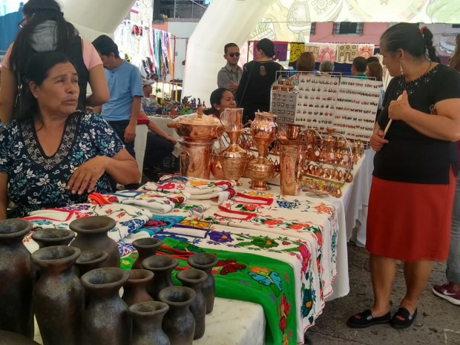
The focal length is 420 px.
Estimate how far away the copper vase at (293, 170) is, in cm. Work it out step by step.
Endpoints: (293, 139), (293, 195)
True size ≈ 25.1 cm
Size in the image = 195 - 139 = 56 px
Distance from the camera = focal length · true size / size in the image = 420 · 25.1 / 56 = 188.2 cm
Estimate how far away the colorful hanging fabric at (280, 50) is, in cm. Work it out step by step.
Endpoints: (280, 41), (280, 61)
True size ≈ 37.6 cm
Size in the image = 61 - 41 = 20 px
Distance from the camera = focal length · true size / size in the image = 420 · 37.6 / 20 = 789.6 cm
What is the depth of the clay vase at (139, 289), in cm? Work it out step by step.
Endpoints: (137, 269), (137, 303)
True size ≈ 5.4 cm
Size in the image = 303 - 269 = 34 px
Distance from the camera = focal length · true size / size in the image = 420 · 5.4 / 34 = 66.7 cm
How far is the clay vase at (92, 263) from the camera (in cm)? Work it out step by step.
Endpoints: (75, 266), (106, 252)
True size ≈ 5.5 cm
Size in the image = √((106 - 75)² + (266 - 252)²) = 34 px
Distance from the camera = focal length · true size / size in the image = 420 · 5.5 / 34 = 67.9 cm
